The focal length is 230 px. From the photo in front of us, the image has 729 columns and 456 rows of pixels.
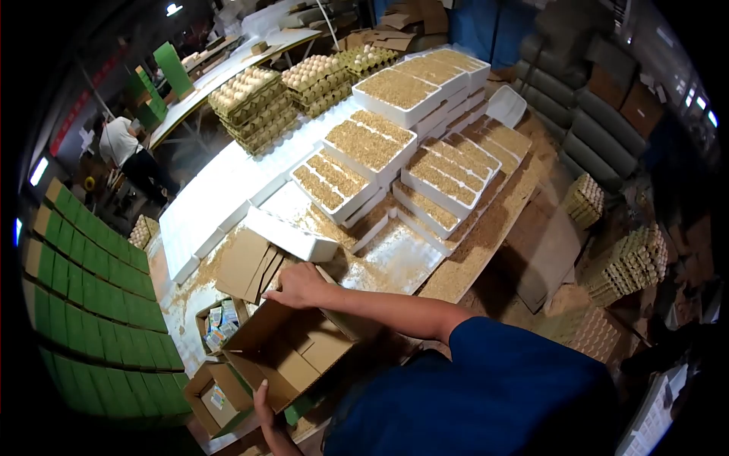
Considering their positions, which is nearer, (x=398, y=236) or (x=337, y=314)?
(x=337, y=314)

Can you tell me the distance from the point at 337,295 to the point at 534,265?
1.36 meters

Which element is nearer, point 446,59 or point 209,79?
point 446,59

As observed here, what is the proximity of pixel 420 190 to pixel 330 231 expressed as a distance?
12.88 inches

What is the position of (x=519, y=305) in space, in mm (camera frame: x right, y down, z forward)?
(936, 519, 1235)

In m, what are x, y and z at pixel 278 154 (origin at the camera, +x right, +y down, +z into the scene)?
(-0.437, -0.321, 0.964)

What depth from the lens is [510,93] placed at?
162.2cm

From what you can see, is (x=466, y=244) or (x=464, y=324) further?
(x=466, y=244)

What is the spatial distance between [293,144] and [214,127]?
7.121 feet

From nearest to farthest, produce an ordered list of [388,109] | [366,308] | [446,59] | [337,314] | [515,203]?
[366,308], [337,314], [388,109], [446,59], [515,203]

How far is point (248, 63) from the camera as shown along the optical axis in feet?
5.57

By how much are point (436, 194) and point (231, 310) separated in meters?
0.77

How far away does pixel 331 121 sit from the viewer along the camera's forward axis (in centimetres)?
103.0

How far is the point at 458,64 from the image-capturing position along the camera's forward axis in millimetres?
686

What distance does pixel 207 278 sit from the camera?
0.78 meters

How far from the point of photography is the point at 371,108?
0.68 m

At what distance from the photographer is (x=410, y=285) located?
73.5cm

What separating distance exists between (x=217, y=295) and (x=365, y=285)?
1.981 feet

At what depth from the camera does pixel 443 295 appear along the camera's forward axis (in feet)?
2.36

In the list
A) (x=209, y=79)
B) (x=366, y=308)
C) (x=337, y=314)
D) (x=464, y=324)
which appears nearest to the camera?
(x=464, y=324)

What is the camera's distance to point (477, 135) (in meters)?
0.91

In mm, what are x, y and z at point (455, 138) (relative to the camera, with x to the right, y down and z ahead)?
(306, -326, 798)

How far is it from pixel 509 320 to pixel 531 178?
2.980ft
